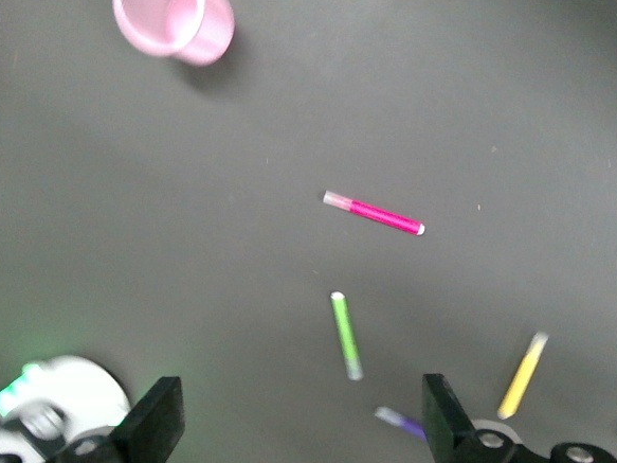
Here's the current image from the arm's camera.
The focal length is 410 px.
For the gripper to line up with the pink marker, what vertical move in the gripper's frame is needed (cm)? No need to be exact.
up 8
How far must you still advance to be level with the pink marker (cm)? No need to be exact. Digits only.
37
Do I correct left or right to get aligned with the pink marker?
right
